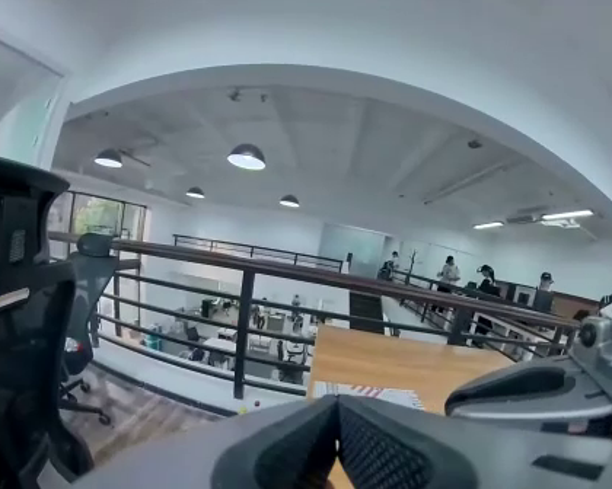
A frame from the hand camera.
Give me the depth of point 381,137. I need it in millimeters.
About 3819 millimeters

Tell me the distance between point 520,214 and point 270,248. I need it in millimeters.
About 6646 millimeters

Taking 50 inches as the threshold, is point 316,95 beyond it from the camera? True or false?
True

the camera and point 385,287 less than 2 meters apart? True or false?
True

